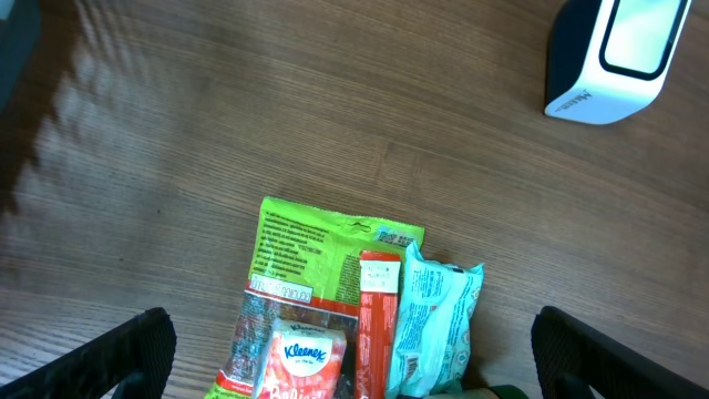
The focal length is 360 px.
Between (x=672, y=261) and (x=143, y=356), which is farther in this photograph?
(x=672, y=261)

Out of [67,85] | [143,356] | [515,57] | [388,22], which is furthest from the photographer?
[515,57]

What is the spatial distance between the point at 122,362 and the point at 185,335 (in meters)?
0.232

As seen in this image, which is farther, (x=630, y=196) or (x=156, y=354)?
(x=630, y=196)

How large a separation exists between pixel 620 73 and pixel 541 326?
1.069 feet

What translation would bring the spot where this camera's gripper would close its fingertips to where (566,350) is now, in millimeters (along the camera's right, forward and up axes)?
(49, -15, 0)

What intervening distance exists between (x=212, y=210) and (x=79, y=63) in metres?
0.153

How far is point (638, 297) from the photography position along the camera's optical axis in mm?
379

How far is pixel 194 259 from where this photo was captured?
0.936 feet

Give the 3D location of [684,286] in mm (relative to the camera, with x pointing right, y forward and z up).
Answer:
(364, 394, -95)

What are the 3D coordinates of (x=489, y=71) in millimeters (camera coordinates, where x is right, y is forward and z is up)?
(135, 361, 130)

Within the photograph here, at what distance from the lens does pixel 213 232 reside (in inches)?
11.43

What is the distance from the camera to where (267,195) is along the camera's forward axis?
0.302 meters

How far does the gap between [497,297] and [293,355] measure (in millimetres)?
205

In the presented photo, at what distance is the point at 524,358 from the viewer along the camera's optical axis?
0.342 m

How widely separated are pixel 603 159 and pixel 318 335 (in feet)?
1.150

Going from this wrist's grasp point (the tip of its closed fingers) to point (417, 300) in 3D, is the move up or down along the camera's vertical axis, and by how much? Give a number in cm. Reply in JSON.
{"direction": "down", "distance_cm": 4.6}

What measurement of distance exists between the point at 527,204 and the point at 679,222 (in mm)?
198

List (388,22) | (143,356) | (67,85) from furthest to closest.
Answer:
1. (388,22)
2. (67,85)
3. (143,356)

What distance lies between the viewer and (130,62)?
28.8cm

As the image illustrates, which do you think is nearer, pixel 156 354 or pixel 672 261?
pixel 156 354

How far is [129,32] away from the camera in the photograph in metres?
0.289

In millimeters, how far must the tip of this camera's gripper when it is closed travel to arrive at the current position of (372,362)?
201

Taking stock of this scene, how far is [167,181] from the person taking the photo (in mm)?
286

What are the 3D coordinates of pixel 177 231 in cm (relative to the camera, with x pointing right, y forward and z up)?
(-14.1, 28.4, -2.5)

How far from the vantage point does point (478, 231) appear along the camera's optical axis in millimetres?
343

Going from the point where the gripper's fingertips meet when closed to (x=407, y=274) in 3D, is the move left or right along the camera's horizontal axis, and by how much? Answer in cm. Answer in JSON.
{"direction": "right", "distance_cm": 4.2}
